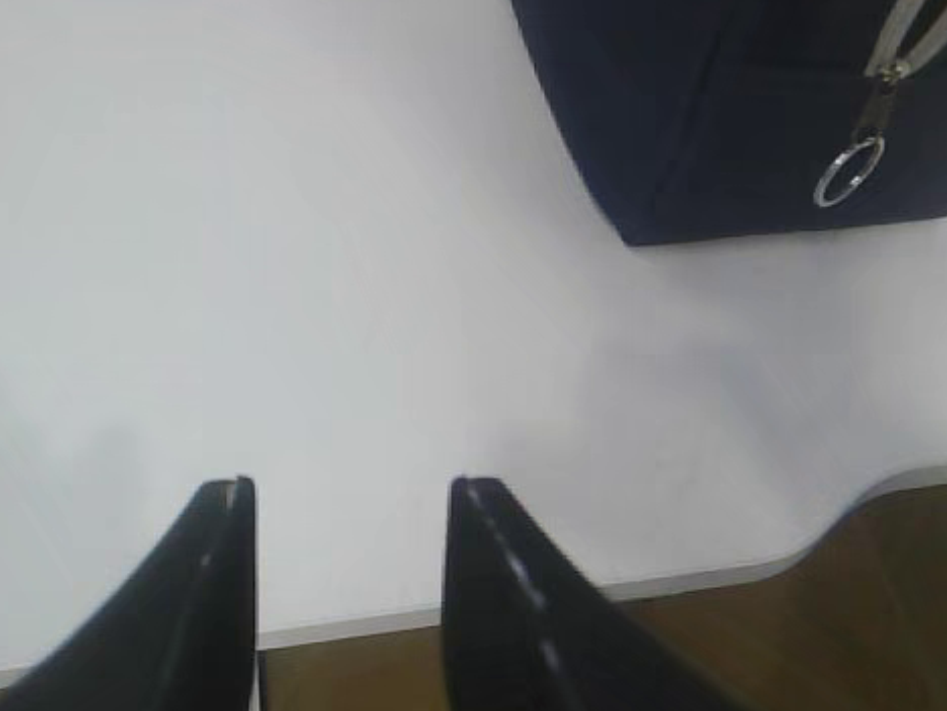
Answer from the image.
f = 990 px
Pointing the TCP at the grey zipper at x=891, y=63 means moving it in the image up.
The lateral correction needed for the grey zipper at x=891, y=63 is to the right.
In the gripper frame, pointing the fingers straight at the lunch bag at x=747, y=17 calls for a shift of 129 mm right and 39 mm up.
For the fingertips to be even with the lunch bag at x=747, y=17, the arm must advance 232 mm.
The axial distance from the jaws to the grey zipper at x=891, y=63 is 240 mm.
